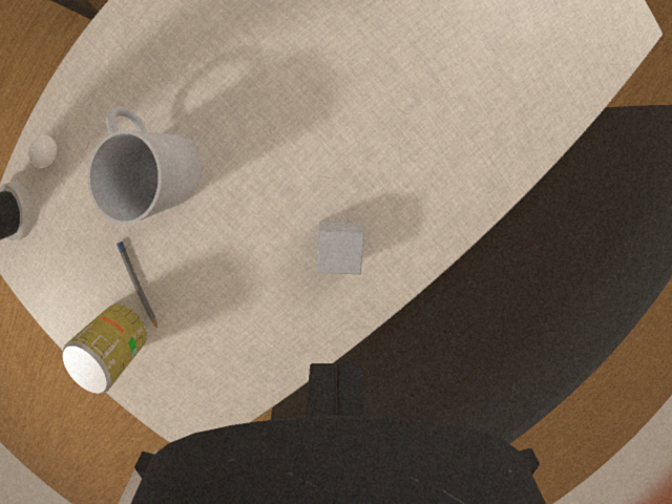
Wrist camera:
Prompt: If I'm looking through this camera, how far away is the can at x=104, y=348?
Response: Roughly 0.288 m.

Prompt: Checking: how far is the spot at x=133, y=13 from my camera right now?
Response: It's about 0.263 m away.

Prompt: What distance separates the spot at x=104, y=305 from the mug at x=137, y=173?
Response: About 0.198 m apart.

